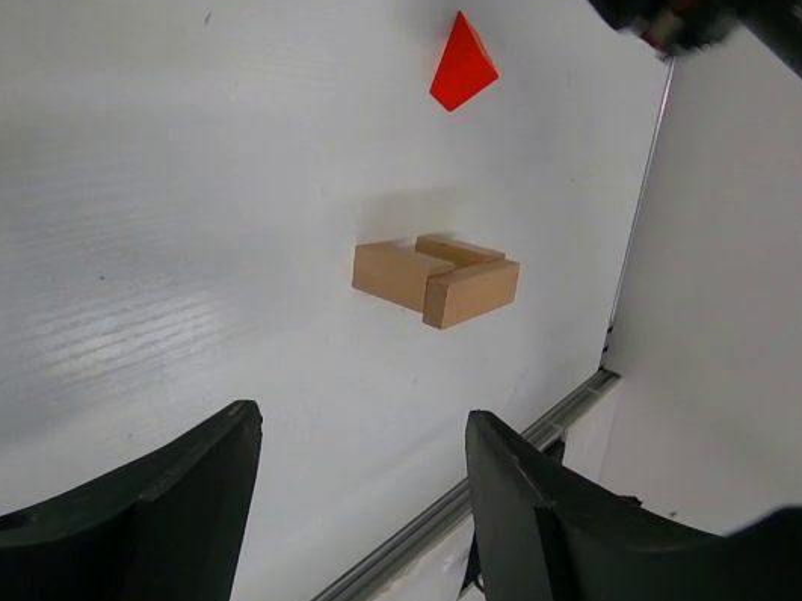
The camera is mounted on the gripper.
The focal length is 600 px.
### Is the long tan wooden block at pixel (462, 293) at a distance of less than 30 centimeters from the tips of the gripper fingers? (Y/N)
Y

